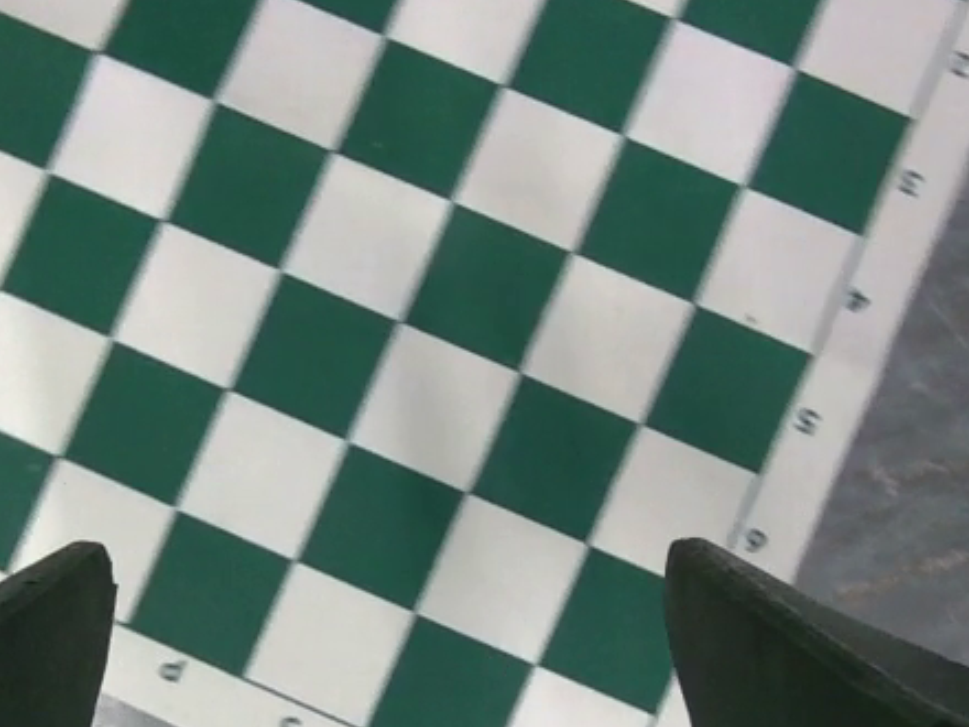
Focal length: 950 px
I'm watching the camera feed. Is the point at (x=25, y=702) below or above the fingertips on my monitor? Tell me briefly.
In the image, the point at (x=25, y=702) is below the fingertips.
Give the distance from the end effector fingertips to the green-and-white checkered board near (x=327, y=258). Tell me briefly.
Close to 14.3 cm.
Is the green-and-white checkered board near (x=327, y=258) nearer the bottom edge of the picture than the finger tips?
No.
